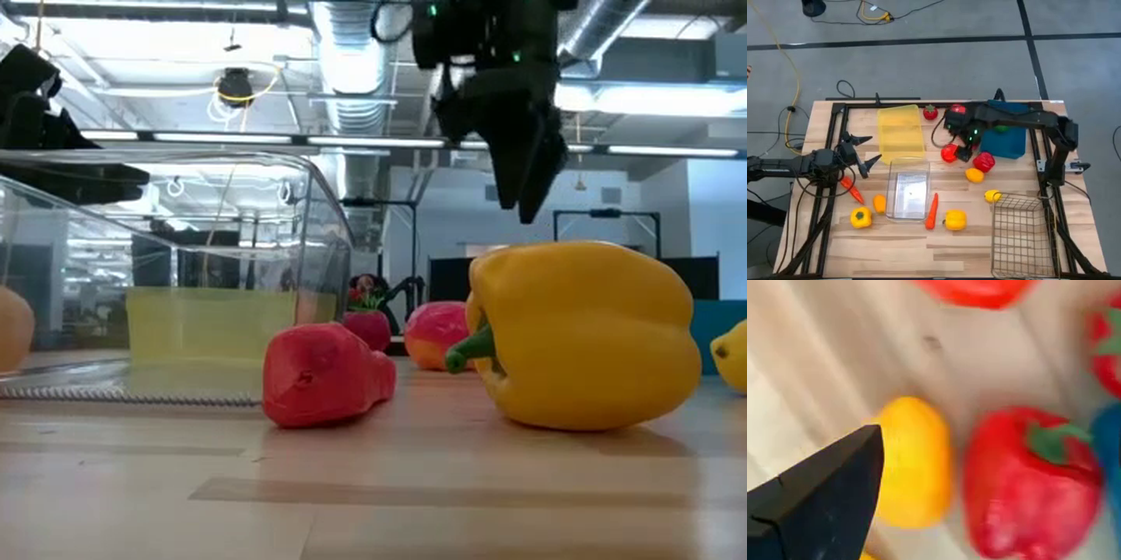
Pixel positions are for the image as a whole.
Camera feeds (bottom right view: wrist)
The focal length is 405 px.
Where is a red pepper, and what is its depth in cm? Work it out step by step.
Pixel: (1032, 485)
Opposite edges: (964, 488), (1101, 488)
Size in pixels = 1101 - 964 = 137 px
Physical size ~ 7.2 cm
Depth = focal length * physical size / size in pixels = 405 * 7.2 / 137 = 21.3 cm
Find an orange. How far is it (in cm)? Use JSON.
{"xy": [913, 458], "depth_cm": 21.5}
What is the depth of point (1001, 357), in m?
0.247
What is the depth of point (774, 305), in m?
0.238
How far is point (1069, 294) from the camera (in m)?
0.237
